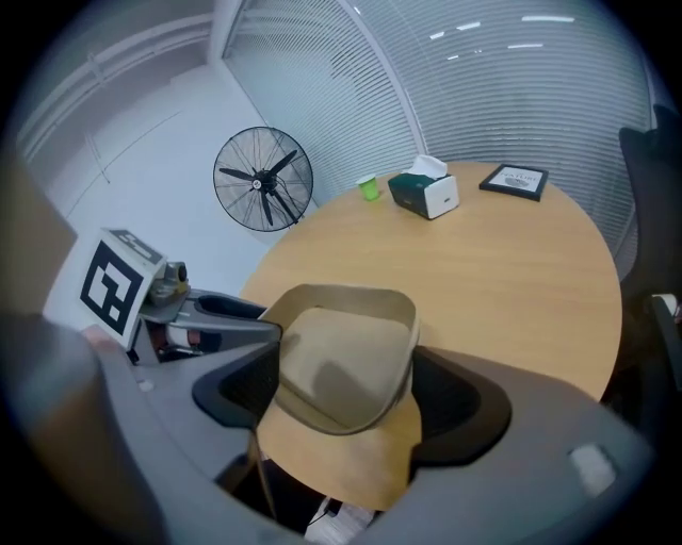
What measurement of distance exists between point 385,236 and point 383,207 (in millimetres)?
166

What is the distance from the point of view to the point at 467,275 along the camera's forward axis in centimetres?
19.1

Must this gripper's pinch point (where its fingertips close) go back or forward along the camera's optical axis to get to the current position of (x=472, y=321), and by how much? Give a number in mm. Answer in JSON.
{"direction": "forward", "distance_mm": 43}

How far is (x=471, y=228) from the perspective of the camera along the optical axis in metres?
0.242

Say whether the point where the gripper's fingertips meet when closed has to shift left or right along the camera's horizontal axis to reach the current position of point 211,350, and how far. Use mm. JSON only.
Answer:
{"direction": "left", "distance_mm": 102}

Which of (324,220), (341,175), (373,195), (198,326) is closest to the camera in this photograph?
(198,326)

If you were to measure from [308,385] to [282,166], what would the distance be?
1.217m

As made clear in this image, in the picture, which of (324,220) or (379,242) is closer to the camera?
(379,242)

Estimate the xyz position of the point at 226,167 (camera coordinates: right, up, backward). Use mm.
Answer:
(-833, 724, -882)

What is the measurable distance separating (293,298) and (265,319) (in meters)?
0.048

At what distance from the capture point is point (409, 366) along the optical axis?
0.080 metres

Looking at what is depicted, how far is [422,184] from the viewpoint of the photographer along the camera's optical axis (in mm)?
277

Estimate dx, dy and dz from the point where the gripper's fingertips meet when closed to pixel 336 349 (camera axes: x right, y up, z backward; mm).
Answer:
(1, -14, -19)

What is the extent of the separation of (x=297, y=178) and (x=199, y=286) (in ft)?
4.095

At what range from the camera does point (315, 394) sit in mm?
110

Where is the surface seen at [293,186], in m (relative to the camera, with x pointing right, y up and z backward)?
(-0.377, 0.622, -1.108)

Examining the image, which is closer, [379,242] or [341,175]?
[379,242]

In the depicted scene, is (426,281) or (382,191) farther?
(382,191)

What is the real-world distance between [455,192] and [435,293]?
0.239 meters

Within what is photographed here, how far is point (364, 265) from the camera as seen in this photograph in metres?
0.309

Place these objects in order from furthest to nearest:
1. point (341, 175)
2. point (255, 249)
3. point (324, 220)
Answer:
1. point (255, 249)
2. point (341, 175)
3. point (324, 220)

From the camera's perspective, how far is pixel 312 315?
153 mm

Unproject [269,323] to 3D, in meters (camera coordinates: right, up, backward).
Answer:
(-0.076, -0.055, -0.151)

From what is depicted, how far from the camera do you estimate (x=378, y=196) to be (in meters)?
0.534

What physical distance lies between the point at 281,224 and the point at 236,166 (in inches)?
22.09

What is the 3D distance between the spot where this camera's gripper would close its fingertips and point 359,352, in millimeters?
26

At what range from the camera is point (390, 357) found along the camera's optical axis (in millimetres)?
110
